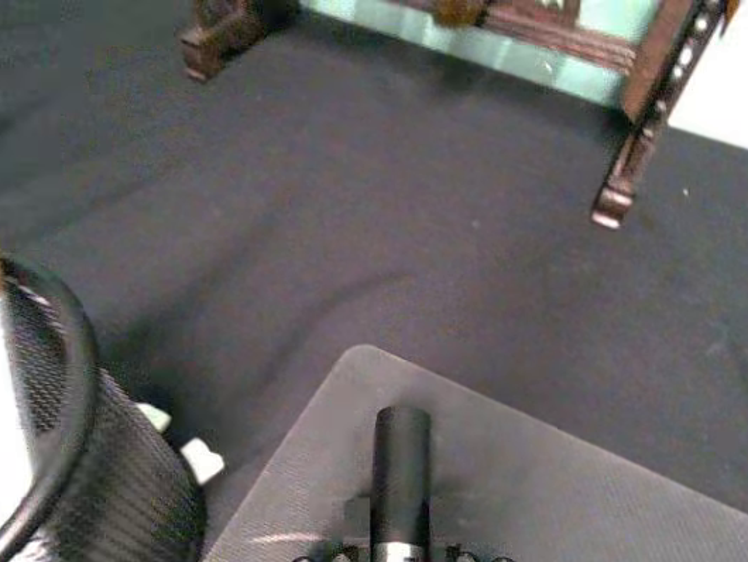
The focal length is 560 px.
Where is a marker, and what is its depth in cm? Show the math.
Pixel: (402, 487)
Edge pixels: (371, 517), (427, 518)
Size in the image = sqrt((427 - 371)^2 + (518 - 517)^2) = 56 px
Physical size ≈ 1.6 cm
Depth = focal length * physical size / size in the image = 560 * 1.6 / 56 = 16.0 cm
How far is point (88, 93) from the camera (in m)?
0.325
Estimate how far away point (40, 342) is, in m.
0.137
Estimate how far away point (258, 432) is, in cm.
20.4
